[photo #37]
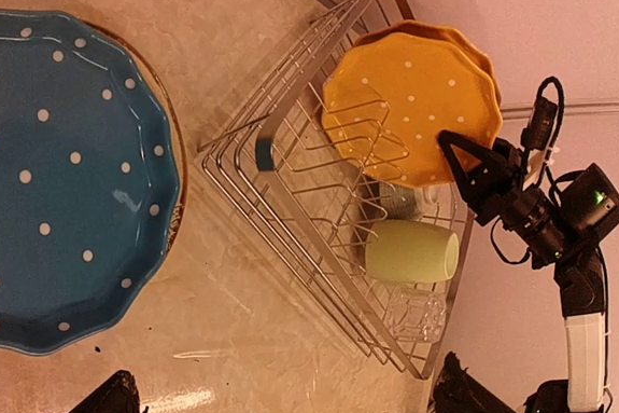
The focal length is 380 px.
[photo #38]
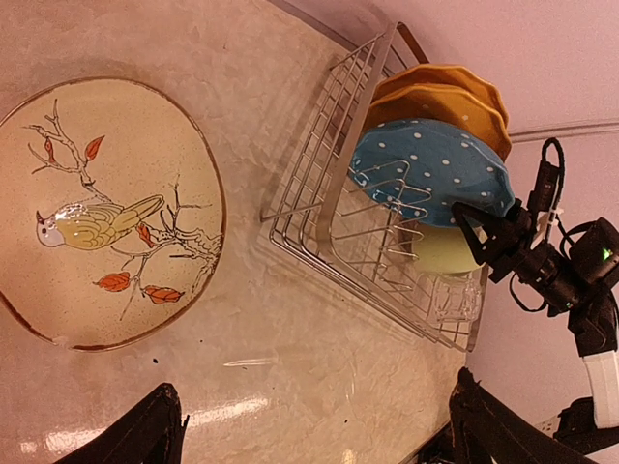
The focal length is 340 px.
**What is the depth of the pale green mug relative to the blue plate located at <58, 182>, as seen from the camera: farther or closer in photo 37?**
Farther

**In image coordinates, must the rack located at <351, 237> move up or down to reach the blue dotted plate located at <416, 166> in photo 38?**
Up

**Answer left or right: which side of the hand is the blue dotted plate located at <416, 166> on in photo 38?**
Right

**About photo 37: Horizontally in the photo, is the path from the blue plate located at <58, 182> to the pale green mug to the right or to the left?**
Right

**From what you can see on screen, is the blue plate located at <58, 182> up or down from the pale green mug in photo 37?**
Up

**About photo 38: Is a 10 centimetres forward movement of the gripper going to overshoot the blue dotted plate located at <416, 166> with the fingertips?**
No

